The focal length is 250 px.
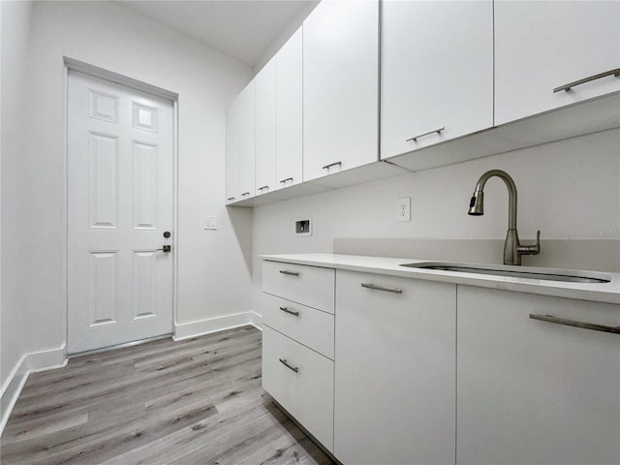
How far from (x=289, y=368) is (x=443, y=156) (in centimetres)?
121

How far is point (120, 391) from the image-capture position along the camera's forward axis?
1.51 metres

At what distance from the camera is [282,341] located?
1.26 m

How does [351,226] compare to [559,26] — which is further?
[351,226]

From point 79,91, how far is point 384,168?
247 centimetres

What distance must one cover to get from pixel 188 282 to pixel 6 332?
3.74 feet

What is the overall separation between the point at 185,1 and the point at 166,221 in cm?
184

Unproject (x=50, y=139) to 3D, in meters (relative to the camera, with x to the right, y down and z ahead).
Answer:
(-1.89, -0.68, 1.80)

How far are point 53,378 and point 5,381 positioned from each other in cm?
36

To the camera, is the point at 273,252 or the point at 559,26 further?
the point at 273,252

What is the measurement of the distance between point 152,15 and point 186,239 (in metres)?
1.98

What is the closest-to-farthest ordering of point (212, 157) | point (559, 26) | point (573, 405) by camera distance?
point (573, 405)
point (559, 26)
point (212, 157)

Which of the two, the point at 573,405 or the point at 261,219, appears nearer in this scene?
the point at 573,405

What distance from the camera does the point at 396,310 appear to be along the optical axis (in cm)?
80

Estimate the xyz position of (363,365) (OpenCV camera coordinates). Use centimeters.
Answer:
(19, 47, 88)

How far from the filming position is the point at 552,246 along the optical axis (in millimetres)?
889

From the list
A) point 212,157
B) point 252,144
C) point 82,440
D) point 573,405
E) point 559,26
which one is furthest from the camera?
point 212,157

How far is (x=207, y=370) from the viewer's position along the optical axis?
175 centimetres

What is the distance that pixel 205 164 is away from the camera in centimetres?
249

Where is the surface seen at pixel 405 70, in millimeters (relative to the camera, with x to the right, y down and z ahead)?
(388, -660, 1006)

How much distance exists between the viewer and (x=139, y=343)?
2195 mm

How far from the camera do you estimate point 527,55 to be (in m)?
0.72

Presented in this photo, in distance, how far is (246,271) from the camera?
9.07 ft
